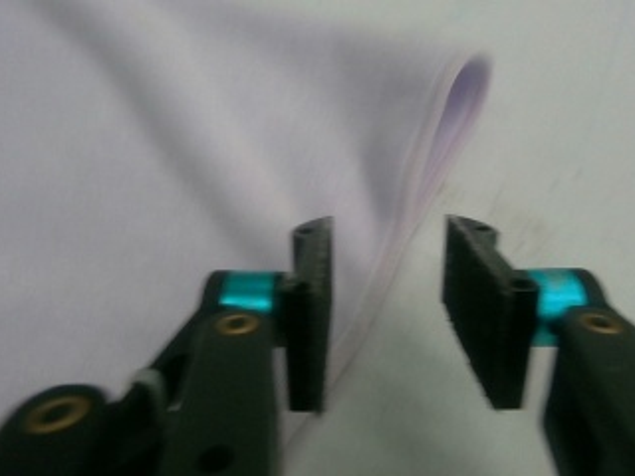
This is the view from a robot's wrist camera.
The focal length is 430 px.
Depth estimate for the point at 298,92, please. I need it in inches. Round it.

7 inches.

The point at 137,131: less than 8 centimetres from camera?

No.

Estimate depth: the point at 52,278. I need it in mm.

147 millimetres.

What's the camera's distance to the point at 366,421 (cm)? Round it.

11 centimetres.

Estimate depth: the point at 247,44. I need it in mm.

211 millimetres.

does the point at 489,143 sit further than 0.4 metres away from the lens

No.

